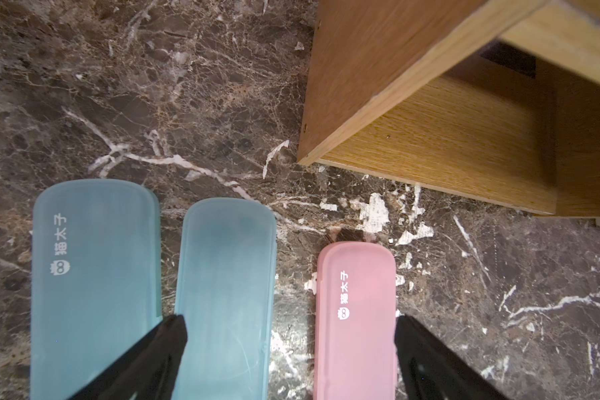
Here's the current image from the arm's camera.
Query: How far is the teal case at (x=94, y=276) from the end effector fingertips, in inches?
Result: 5.9in
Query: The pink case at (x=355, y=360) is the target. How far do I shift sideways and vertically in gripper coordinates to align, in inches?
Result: right by 2.3in, then down by 4.6in
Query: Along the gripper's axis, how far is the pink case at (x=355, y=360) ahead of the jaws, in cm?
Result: 5.4cm
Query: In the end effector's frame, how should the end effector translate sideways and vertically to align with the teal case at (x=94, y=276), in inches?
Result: left by 5.3in, then down by 1.1in
